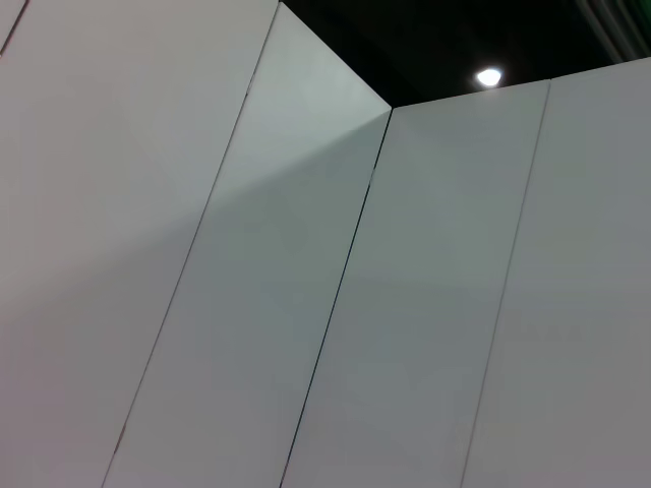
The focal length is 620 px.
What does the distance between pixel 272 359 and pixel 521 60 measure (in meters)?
2.836

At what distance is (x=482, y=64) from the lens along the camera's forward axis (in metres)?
3.594

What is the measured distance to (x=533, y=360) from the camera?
3.437ft

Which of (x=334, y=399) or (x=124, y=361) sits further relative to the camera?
(x=334, y=399)

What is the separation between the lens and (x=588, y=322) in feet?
3.326

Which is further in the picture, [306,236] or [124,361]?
[306,236]

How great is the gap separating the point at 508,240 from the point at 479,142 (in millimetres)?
253

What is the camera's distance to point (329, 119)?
4.490ft

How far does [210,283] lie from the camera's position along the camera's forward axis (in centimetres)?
114.4

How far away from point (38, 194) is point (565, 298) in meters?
0.856

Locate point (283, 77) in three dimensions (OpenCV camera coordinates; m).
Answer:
(-0.072, -0.348, 1.269)

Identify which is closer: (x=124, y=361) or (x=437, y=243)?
(x=124, y=361)

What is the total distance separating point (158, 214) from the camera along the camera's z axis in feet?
3.486

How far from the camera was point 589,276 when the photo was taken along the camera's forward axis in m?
1.046

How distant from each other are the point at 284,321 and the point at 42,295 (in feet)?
1.617

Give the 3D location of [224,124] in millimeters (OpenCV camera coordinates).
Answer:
(-177, -231, 1161)

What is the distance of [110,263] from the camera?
100.2cm

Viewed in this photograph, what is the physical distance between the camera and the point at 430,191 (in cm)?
134.5

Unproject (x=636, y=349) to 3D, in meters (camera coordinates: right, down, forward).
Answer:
(0.480, 0.153, 0.946)

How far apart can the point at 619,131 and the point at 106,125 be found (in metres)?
0.887

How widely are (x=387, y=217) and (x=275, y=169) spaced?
291mm
